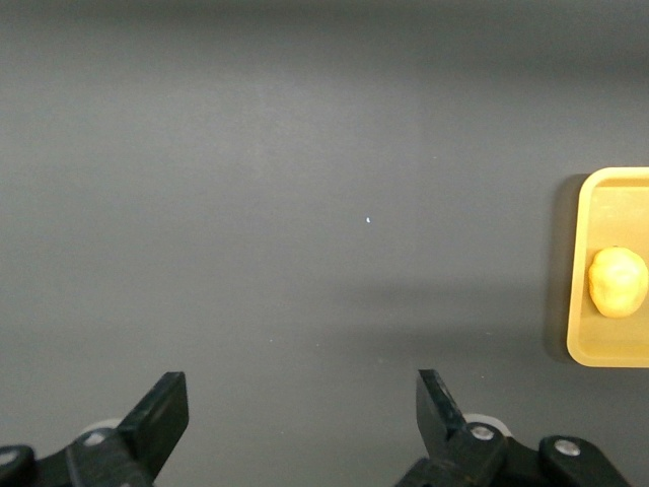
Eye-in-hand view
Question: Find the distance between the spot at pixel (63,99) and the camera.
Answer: roughly 21.0 inches

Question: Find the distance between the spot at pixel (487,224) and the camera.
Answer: roughly 21.0 inches

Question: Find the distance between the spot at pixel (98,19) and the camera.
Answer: roughly 20.4 inches

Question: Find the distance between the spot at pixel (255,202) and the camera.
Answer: roughly 21.3 inches

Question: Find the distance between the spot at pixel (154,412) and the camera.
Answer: roughly 4.8 inches

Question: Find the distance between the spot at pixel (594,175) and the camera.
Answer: roughly 19.4 inches

